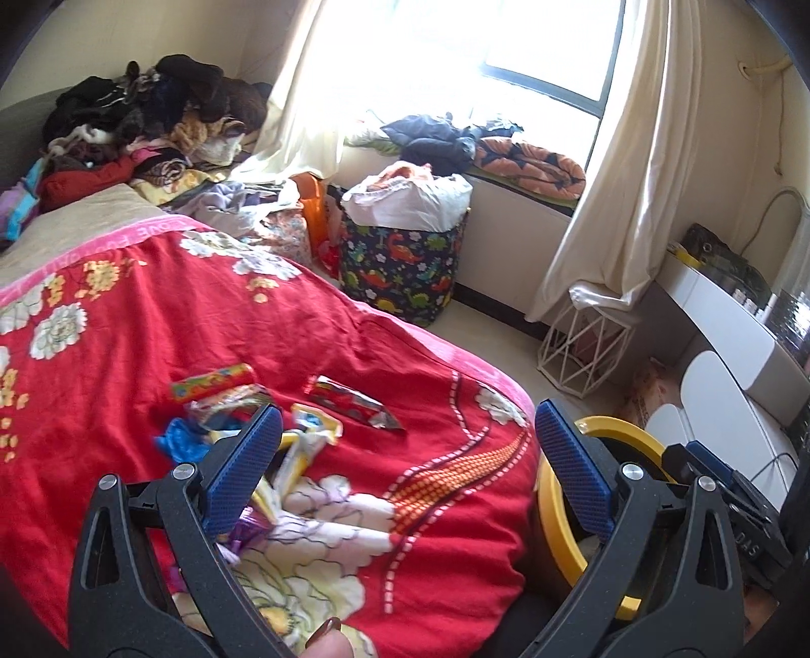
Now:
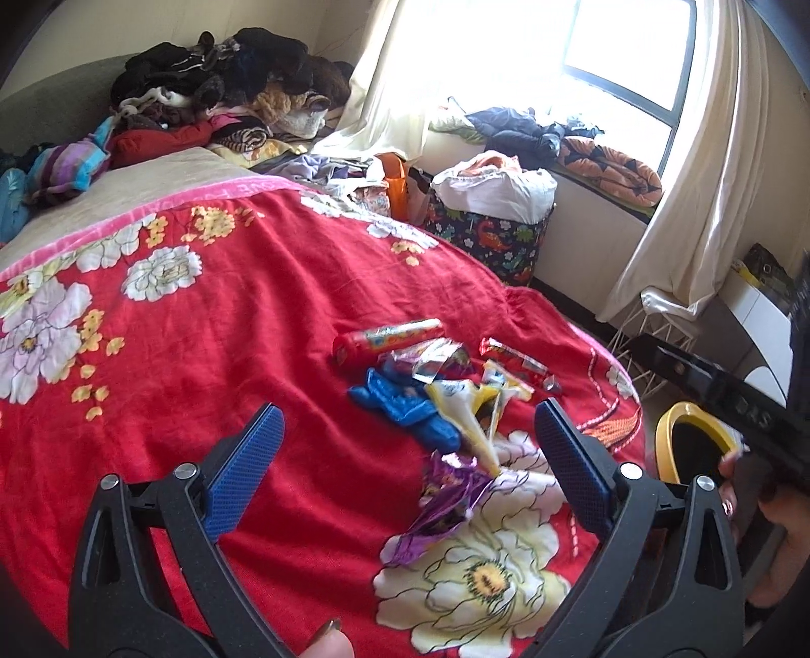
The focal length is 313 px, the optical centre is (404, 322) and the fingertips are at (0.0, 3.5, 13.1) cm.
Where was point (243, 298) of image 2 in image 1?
[107, 353]
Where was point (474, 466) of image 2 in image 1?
[246, 516]
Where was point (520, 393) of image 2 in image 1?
[327, 436]
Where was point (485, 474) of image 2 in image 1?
[260, 523]
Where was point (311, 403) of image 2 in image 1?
[130, 449]
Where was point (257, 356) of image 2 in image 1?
[100, 408]
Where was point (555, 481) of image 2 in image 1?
[356, 534]
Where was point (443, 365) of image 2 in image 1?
[232, 413]
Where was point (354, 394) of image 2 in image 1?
[156, 442]
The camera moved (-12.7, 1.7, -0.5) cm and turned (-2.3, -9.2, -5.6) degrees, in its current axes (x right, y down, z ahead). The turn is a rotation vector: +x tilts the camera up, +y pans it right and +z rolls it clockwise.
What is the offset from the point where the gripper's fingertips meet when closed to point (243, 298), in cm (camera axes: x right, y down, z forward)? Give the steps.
Match in image 1: (107, 353)
Lens distortion: too large to triangulate
Depth ≈ 27.3 cm
Right of the camera ≈ -15.6 cm
Down from the camera ≈ -2.3 cm
From the fingertips = (right, down, depth) - fingertips = (-15.6, -2.3, 27.3) - (0.0, 3.5, 13.1) = (-15.6, -5.8, 14.2) cm
Between the fingers? no
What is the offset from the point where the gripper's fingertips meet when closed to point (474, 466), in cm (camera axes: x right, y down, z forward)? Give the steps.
Match in image 1: (246, 516)
Lens distortion: too large to triangulate
Depth ≈ 16.9 cm
Right of the camera ≈ 4.2 cm
Down from the camera ≈ 8.6 cm
From the fingertips = (right, down, depth) - fingertips = (4.2, 8.6, 16.9) - (0.0, 3.5, 13.1) = (4.2, 5.1, 3.8) cm
Between the fingers? no
